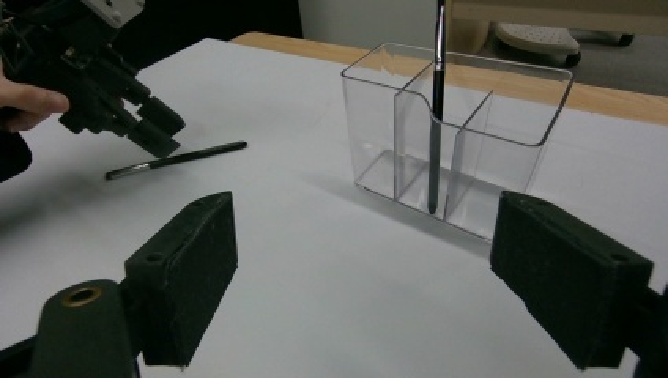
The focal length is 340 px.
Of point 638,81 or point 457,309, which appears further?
point 638,81

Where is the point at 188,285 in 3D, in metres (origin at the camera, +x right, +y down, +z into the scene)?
(-0.029, 0.020, 0.069)

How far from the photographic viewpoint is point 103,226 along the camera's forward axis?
0.297m

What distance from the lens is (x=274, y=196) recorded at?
0.975 ft

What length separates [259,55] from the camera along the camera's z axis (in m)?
0.536

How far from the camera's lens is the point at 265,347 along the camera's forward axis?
7.98 inches

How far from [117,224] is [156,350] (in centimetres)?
27.5

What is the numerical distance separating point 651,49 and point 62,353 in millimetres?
2232

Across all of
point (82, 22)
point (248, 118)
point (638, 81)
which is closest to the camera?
point (82, 22)

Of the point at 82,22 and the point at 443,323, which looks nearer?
the point at 443,323

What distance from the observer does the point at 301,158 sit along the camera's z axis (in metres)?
0.332

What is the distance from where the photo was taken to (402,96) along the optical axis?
206mm

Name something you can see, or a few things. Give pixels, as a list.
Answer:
- clear three-compartment holder (506, 118)

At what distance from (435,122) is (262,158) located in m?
0.190

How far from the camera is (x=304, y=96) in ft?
1.376

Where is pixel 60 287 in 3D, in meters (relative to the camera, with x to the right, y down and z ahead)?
(-0.204, 0.074, 0.254)

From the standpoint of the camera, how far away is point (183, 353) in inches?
2.66

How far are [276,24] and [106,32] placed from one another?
1422mm
